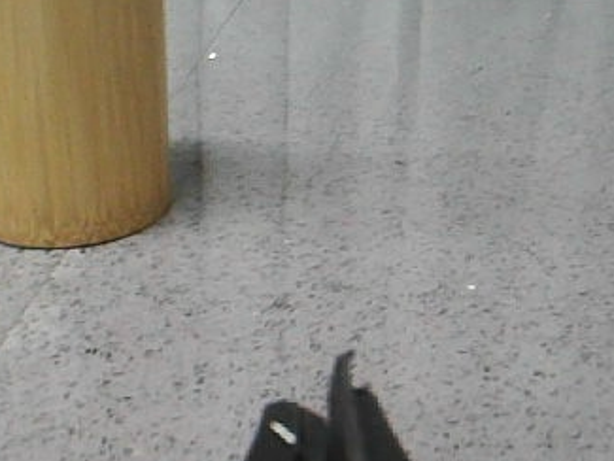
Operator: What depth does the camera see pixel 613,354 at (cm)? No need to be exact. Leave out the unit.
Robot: 29
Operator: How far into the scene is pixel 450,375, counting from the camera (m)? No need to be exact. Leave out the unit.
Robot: 0.28
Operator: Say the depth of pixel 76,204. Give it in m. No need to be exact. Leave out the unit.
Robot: 0.34
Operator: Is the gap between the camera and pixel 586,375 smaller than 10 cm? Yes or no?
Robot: no
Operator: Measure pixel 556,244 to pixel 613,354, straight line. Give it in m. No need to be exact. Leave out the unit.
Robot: 0.07
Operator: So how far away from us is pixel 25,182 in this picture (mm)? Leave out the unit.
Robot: 333
